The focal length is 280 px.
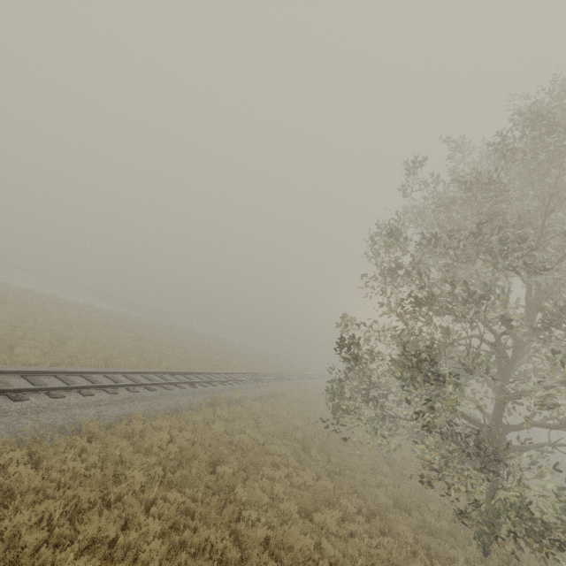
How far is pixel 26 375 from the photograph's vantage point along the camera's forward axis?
1027 centimetres

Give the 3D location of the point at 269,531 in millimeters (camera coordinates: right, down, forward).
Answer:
(-344, 6222, 7098)

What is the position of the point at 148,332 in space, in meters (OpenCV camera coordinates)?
(-14.58, 5.40, 30.59)

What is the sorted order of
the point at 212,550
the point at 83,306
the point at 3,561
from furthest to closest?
the point at 83,306, the point at 212,550, the point at 3,561

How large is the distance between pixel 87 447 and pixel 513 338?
15713 millimetres

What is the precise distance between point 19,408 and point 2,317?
43.7 feet

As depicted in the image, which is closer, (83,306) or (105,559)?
(105,559)

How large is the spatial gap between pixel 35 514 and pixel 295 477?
8.27m

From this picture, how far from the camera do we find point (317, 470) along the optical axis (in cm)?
1201

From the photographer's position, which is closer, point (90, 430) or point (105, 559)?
point (105, 559)

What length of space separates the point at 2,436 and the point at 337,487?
1026 centimetres

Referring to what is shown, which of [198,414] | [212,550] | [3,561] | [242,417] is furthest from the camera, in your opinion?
[242,417]

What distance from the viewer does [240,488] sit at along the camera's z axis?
27.1 ft

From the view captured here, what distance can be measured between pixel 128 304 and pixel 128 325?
30330 millimetres

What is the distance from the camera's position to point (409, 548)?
869 centimetres

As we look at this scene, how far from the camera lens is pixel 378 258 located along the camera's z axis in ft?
34.1

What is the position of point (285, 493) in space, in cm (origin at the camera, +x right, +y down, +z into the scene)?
(8, 717, 966)

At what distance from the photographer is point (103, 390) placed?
11.5 m

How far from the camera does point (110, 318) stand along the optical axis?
3136cm

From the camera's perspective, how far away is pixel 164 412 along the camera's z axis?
39.8 feet

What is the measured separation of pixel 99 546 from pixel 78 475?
2120 mm

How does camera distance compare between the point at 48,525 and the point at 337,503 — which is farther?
the point at 337,503

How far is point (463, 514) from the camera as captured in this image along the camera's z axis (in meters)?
8.08
